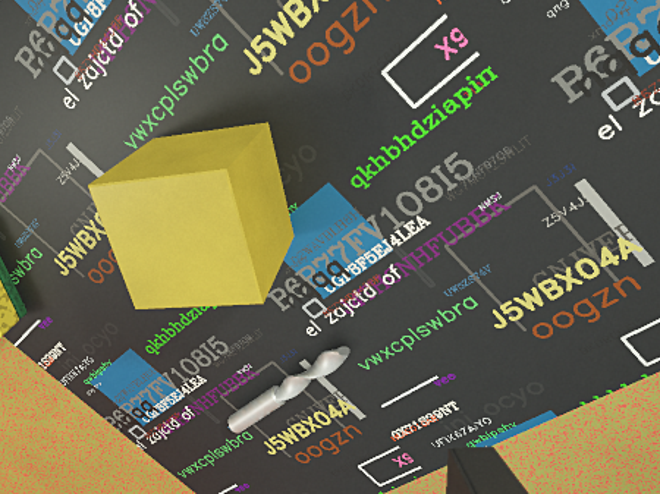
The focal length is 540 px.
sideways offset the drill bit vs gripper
right by 0.023 metres
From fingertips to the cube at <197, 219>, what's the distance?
about 0.112 metres
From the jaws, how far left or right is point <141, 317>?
left by 0.058 metres
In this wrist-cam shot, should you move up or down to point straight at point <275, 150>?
up
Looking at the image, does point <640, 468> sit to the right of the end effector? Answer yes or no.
yes
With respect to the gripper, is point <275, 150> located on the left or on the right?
right
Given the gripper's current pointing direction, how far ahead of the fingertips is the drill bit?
about 0.182 metres
